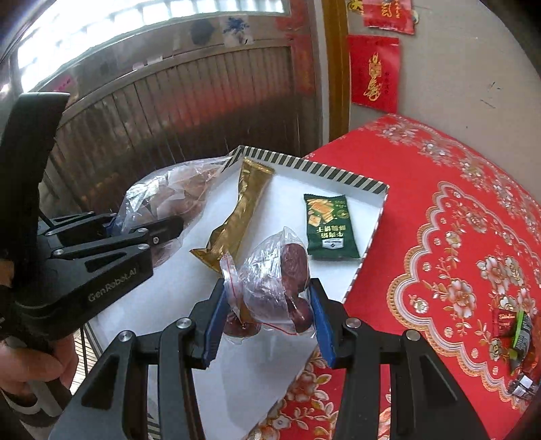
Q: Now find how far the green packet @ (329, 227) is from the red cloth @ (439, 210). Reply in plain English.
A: The Euclidean distance from the red cloth @ (439, 210) to the green packet @ (329, 227) measures 17.9 cm.
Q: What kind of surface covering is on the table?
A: The table is covered with a red cloth that has a floral pattern.
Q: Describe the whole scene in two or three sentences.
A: A black gripper holds a clear packet with reddish-brown contents above a white container, which also holds a gold-brown item and a green packet. The table has a red patterned covering, with a few small items at the right edge. On the left, a hand is beside another black device, and red decorations hang in the background.
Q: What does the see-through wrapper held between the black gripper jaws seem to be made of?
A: Clear plastic
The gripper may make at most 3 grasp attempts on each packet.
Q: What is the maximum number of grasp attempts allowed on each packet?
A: At most 3 grasp attempts are allowed on each packet.
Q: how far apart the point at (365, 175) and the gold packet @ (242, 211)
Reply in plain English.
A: The direct distance between the point at (365, 175) and the gold packet @ (242, 211) works out to 19.6 cm.
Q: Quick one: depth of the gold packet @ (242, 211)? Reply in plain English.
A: The gold packet @ (242, 211) appears at a camera distance of 21.0 cm.
